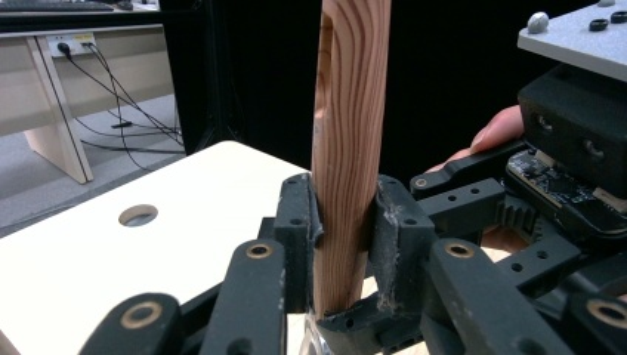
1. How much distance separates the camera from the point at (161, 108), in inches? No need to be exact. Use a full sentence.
The distance from the camera to the point at (161, 108) is 108 inches.
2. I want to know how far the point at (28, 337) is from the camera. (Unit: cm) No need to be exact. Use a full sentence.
In this image, the depth of the point at (28, 337) is roughly 29 centimetres.
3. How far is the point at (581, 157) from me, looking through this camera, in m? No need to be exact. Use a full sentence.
The range from the camera to the point at (581, 157) is 0.11 metres.
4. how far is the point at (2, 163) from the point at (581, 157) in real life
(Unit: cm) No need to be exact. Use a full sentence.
Measured in 3D, the distance from the point at (581, 157) to the point at (2, 163) is 317 centimetres.
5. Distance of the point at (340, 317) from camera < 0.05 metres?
nope
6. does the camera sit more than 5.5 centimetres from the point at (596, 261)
yep
